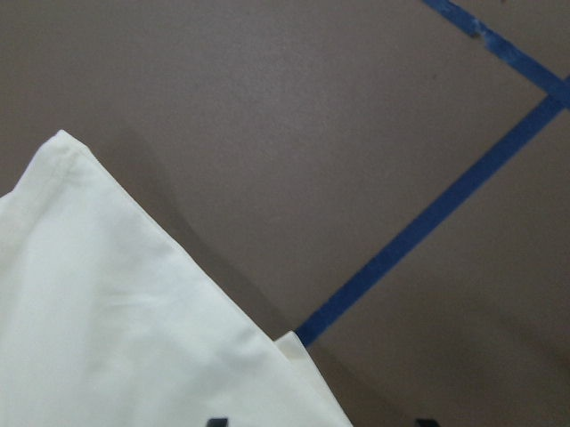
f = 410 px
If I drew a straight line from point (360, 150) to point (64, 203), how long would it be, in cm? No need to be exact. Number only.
17

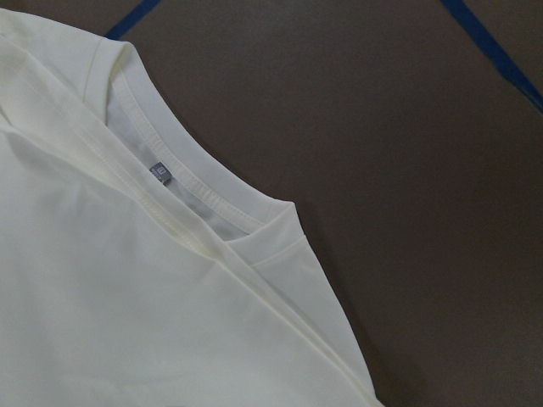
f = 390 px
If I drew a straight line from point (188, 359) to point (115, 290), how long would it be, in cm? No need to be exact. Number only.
7

